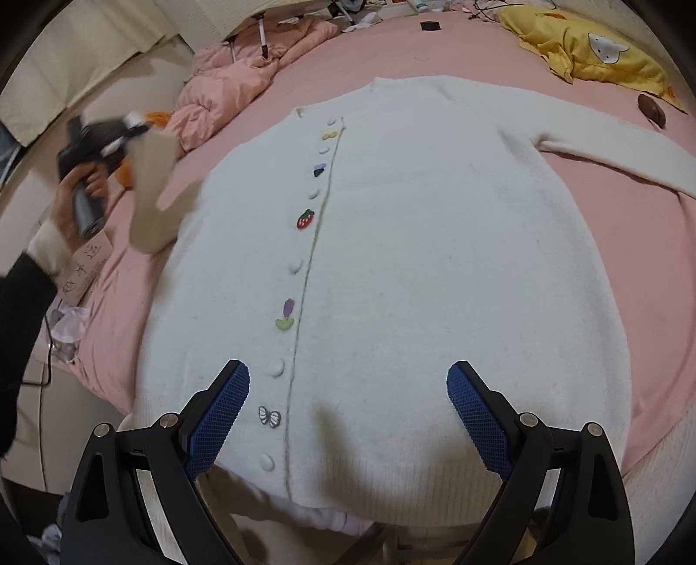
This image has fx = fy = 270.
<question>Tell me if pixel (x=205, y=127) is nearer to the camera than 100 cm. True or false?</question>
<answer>true</answer>
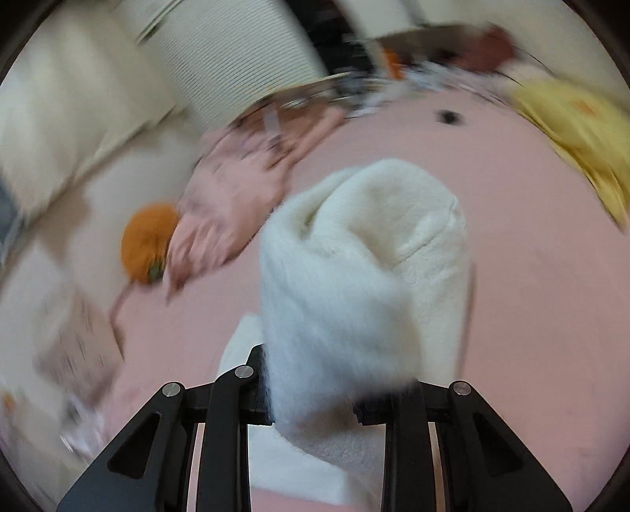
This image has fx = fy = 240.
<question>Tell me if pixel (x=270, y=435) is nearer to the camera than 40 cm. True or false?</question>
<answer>true</answer>
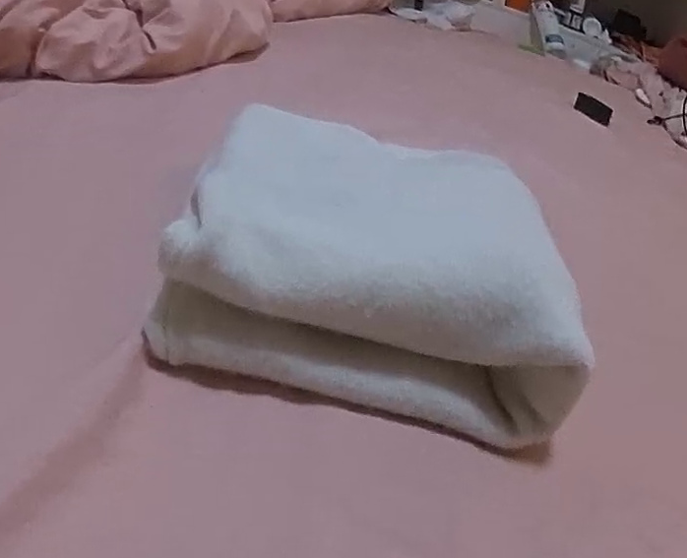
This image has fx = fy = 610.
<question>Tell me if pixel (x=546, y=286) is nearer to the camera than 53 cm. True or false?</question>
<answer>true</answer>
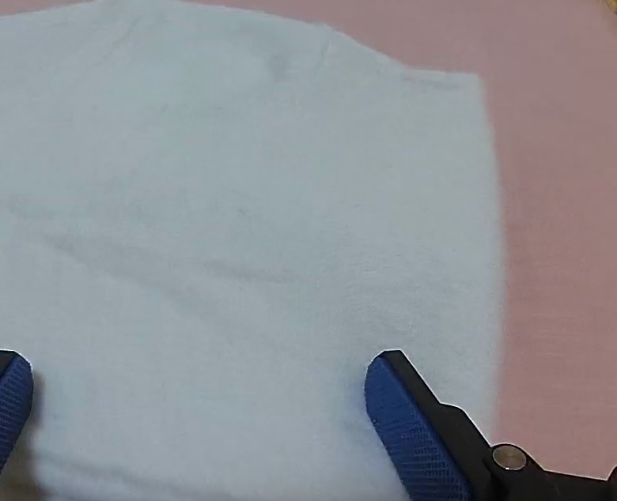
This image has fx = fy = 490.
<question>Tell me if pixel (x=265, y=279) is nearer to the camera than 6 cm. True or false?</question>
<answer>false</answer>
